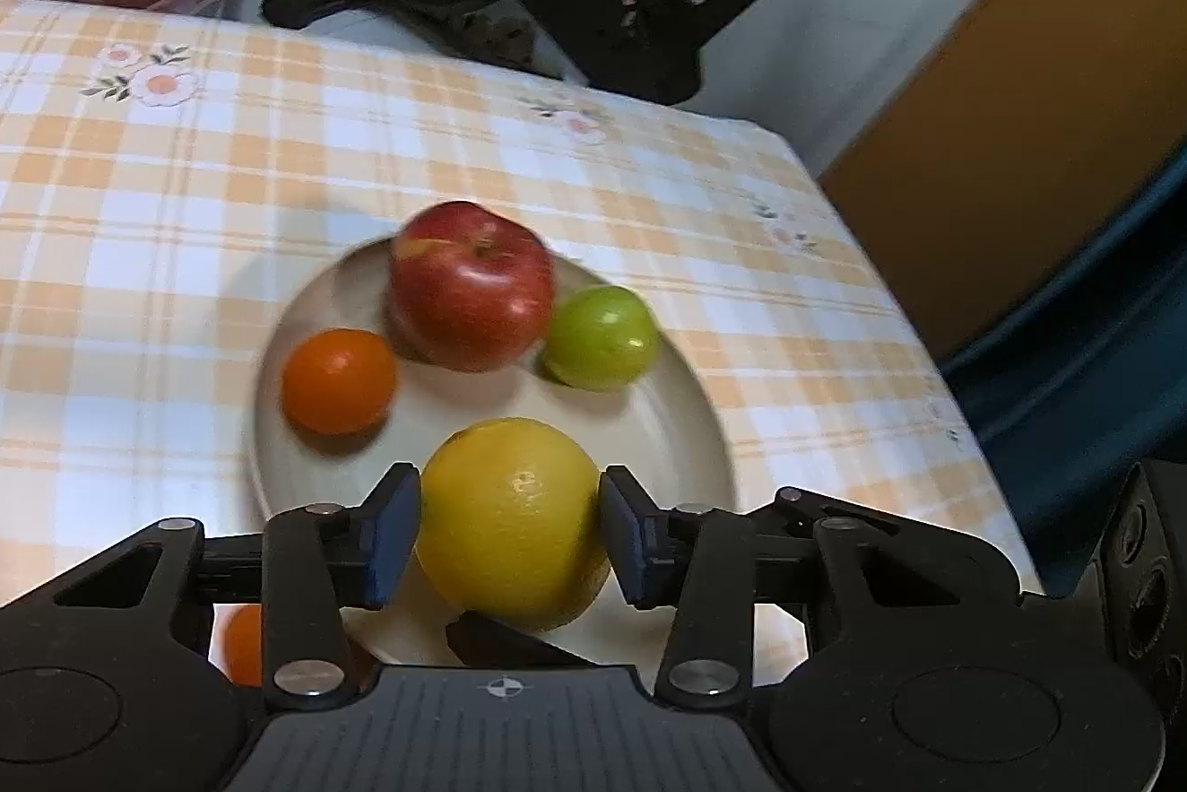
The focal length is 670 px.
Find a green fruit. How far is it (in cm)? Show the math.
Pixel: (602, 343)
Opposite edges: (590, 389), (616, 286)
Span in pixels = √((616 - 590)² + (389 - 286)²) = 106 px
Actual span ≈ 4.3 cm
Distance from the camera = focal length · actual span / span in pixels = 670 · 4.3 / 106 = 27.2 cm
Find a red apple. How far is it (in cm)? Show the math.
Pixel: (472, 278)
Opposite edges: (472, 203), (472, 371)
Span in pixels = 371 - 203 = 168 px
Actual span ≈ 6.2 cm
Distance from the camera = focal length · actual span / span in pixels = 670 · 6.2 / 168 = 24.7 cm
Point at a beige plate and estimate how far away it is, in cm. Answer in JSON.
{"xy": [656, 428], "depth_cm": 29.2}
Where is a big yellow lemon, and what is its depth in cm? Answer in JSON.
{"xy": [507, 542], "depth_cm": 13.7}
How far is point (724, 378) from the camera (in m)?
0.342
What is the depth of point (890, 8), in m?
1.048
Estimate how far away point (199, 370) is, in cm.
22.8
